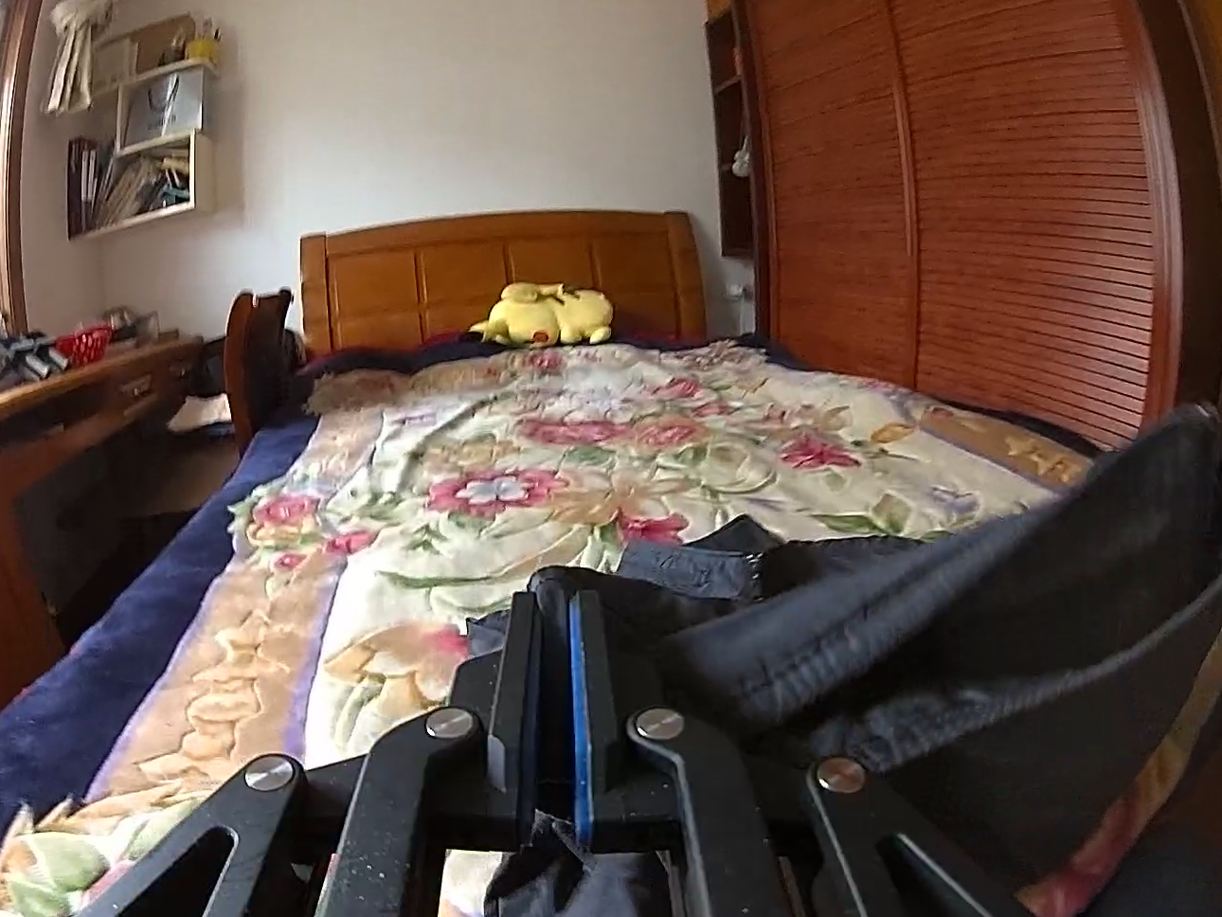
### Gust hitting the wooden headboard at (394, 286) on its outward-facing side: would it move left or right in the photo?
right

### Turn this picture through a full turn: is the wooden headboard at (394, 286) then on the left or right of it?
left

